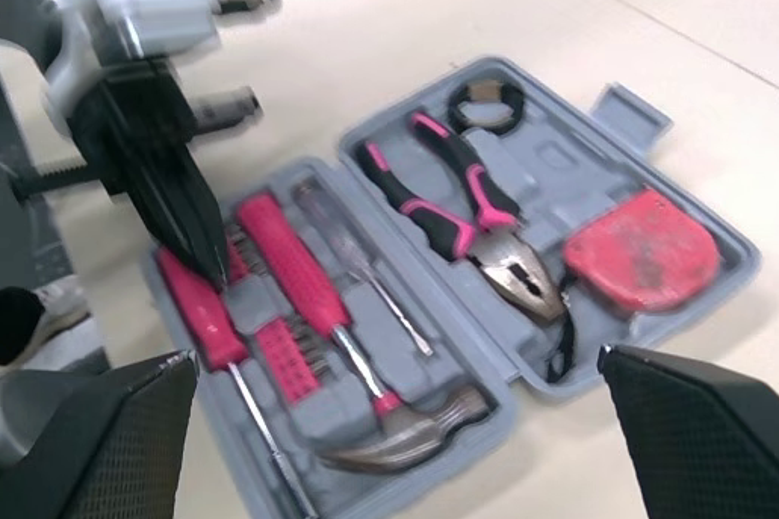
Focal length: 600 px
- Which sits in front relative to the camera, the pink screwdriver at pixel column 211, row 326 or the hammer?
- The hammer
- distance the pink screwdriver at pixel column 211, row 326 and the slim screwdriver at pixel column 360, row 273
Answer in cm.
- 7.8 centimeters
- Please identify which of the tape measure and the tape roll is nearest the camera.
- The tape measure
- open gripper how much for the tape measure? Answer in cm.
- 5.5 centimeters
